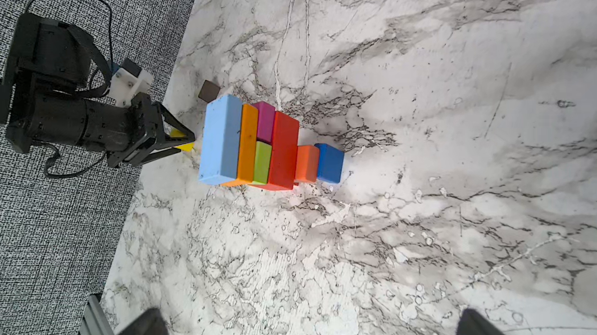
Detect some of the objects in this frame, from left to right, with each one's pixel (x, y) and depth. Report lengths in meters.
- light blue block: [221, 132], 0.218 m
- orange block: [250, 114], 0.236 m
- green block: [263, 150], 0.238 m
- purple block: [266, 111], 0.247 m
- red block: [282, 172], 0.253 m
- orange block: [307, 166], 0.259 m
- blue cube: [331, 159], 0.276 m

